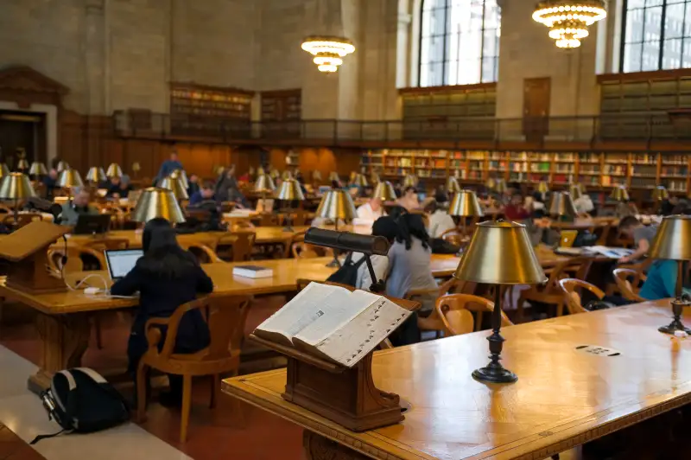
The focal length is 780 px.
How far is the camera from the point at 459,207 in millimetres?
6617

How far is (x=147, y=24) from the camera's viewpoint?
21328 millimetres

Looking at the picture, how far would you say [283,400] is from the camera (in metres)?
2.25

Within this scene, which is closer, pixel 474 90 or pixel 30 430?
pixel 30 430

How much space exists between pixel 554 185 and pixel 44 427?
15.0m

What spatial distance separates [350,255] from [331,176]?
50.5 feet

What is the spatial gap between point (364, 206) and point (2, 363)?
179 inches

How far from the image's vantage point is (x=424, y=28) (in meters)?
22.2

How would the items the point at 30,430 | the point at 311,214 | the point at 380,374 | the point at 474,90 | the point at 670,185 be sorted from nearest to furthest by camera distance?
the point at 380,374
the point at 30,430
the point at 311,214
the point at 670,185
the point at 474,90

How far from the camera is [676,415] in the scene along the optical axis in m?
3.46

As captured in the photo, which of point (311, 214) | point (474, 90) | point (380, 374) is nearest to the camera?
point (380, 374)

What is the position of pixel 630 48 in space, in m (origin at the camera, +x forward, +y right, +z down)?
(17.75, 6.51, -4.13)

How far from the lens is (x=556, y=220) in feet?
34.2

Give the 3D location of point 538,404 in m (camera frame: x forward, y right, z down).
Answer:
(2.42, 0.60, 0.54)

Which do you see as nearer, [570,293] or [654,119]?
[570,293]

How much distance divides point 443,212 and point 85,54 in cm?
1424

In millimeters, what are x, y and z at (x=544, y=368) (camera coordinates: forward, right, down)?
(2867, 734, 511)

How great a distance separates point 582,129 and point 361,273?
45.8 feet

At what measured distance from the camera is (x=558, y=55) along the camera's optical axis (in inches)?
711

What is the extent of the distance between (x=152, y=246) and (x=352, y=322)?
2519 mm

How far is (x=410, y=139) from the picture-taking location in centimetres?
2081

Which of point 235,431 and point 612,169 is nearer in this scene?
point 235,431

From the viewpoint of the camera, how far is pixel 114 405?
4172 millimetres
